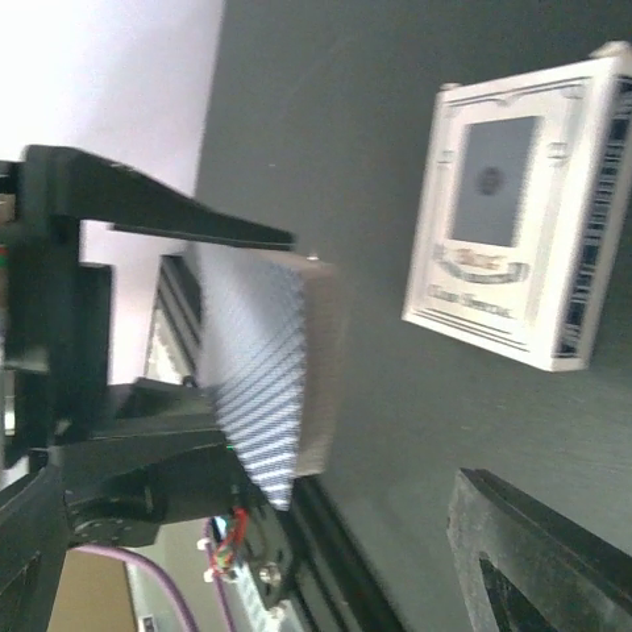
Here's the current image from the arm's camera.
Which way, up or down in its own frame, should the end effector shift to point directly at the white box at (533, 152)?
up

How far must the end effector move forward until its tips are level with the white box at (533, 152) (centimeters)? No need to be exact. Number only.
9

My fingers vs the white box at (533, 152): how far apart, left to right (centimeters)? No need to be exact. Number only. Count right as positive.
+8

